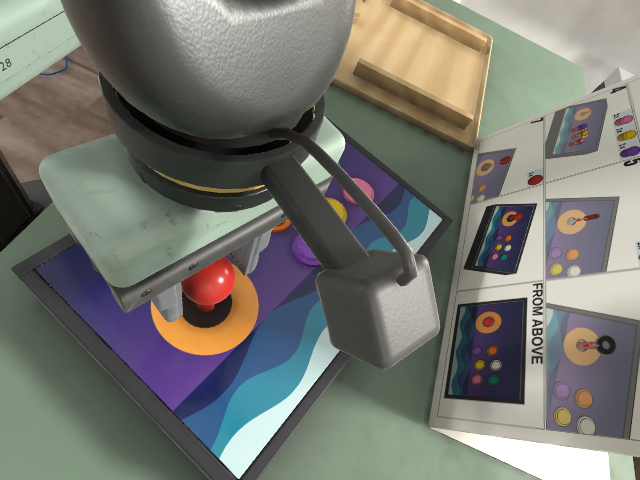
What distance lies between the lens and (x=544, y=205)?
410 mm

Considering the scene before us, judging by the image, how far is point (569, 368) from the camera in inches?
11.54

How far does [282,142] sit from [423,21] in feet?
2.399

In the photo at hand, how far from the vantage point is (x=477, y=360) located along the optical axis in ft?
1.138

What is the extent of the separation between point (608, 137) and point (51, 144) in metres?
1.496

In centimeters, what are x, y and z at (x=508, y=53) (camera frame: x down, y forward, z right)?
(-37.6, 76.6, 38.0)

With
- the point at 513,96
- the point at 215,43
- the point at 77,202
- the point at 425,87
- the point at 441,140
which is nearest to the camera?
the point at 215,43

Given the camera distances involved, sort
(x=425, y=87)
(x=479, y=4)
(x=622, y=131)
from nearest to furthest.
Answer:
(x=622, y=131), (x=425, y=87), (x=479, y=4)

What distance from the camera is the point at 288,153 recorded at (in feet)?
0.375

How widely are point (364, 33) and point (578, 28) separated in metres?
2.102

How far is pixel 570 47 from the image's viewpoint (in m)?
2.140

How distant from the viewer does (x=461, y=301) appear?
0.401 metres

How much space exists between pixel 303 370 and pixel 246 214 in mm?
169

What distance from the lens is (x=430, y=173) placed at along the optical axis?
20.33 inches

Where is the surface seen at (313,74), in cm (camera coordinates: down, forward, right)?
(-4.7, 10.9, -0.2)

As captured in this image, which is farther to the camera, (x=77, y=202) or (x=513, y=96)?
(x=513, y=96)

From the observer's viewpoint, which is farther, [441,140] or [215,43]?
[441,140]

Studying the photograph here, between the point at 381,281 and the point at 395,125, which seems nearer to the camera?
the point at 381,281

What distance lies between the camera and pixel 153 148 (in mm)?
104

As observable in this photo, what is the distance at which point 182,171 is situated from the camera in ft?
0.357

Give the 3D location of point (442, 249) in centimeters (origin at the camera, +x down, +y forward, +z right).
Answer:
(1.1, 45.4, 14.6)

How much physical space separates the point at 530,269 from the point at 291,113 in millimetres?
343

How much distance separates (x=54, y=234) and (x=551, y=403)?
0.430 m
